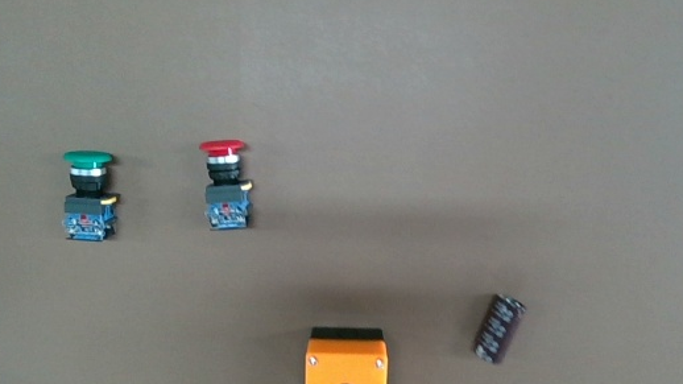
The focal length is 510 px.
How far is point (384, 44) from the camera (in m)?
0.455
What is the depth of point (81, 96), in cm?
45.8
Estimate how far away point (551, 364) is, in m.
0.522
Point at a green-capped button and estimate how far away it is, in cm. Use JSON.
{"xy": [79, 159], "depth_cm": 43.6}
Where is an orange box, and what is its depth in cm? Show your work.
Location: (347, 364)
Edges: (306, 380), (385, 383)
Size in pixels = sqrt((385 - 306)^2 + (383 - 380)^2) = 79 px
True size: about 7.0 cm
Distance from the camera = focal length * true size / size in pixels = 510 * 7.0 / 79 = 45.2 cm
